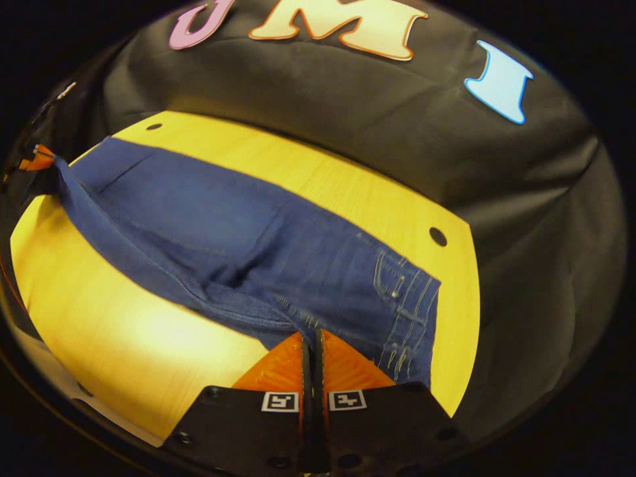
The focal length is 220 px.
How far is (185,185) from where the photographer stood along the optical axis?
0.321 metres

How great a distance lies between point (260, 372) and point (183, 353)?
0.180m

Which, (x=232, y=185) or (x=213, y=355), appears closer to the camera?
(x=213, y=355)

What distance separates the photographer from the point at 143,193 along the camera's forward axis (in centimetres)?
28.3

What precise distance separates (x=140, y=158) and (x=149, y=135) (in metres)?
0.162

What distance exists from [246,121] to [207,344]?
1.940 ft

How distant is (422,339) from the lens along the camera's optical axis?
26.6 centimetres

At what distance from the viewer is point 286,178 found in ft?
1.394

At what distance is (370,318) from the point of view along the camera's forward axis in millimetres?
271

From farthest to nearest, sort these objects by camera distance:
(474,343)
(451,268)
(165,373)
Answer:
1. (451,268)
2. (474,343)
3. (165,373)

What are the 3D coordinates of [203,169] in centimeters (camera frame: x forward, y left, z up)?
(35.6, 22.5, 15.7)

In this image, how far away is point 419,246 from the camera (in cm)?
42.4

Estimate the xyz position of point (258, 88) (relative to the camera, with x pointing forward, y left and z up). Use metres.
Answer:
(0.387, 0.144, 0.426)

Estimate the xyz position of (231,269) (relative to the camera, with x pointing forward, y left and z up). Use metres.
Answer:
(0.258, 0.112, -0.046)

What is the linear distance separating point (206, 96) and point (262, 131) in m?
0.226

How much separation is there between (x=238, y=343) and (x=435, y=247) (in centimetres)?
44.8

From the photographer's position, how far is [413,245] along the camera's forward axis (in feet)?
1.374

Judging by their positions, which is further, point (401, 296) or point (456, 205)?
point (456, 205)

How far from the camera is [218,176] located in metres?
0.355

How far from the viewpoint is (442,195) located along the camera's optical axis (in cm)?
51.5

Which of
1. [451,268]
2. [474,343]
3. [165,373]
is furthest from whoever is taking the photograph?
[451,268]

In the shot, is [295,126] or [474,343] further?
[295,126]

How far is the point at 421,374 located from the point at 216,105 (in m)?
0.819
